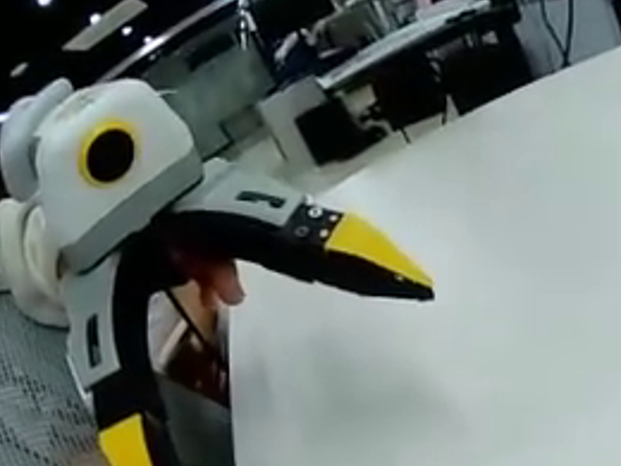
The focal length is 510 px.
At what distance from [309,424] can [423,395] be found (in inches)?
2.62

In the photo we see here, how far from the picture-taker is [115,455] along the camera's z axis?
16.7 centimetres

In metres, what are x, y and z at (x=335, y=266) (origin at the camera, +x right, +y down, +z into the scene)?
(0.010, 0.014, 0.207)

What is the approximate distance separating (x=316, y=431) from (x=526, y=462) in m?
0.115

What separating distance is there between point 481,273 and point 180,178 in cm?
17.3

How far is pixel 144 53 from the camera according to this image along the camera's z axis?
4568mm

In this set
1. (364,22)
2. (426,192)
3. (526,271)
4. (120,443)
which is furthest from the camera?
(364,22)

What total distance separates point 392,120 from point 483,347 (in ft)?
10.402

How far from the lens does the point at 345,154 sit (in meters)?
3.637

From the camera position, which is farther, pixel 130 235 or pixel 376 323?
pixel 376 323

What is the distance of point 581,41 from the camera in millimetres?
1727

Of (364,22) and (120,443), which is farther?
(364,22)

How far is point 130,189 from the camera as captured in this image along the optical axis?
21.5cm

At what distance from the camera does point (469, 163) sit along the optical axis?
43.9 cm

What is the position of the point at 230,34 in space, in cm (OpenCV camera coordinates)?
(-84.6, -179.7, 442.5)

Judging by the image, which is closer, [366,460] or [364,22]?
[366,460]

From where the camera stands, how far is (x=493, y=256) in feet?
0.940

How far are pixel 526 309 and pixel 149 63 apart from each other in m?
4.979

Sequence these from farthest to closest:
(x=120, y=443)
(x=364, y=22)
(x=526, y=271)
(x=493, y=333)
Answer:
(x=364, y=22) → (x=526, y=271) → (x=493, y=333) → (x=120, y=443)

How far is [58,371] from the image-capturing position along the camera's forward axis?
0.865ft

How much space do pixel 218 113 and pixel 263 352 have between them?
4.395 m

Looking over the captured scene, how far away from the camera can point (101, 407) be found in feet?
0.590

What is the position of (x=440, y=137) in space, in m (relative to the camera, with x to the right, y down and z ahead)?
(0.142, -0.110, 0.557)
